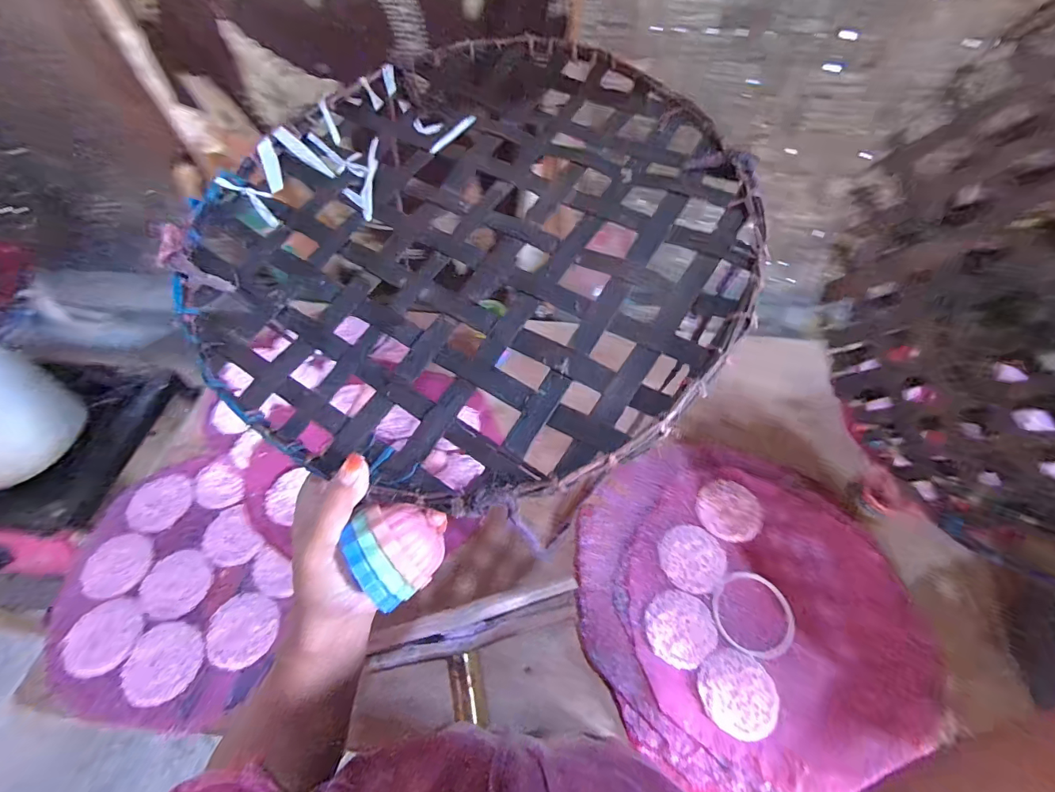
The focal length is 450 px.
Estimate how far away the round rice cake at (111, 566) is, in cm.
58.1
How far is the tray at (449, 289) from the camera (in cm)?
30.6
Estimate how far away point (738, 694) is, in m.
0.48
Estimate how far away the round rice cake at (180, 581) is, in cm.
56.8
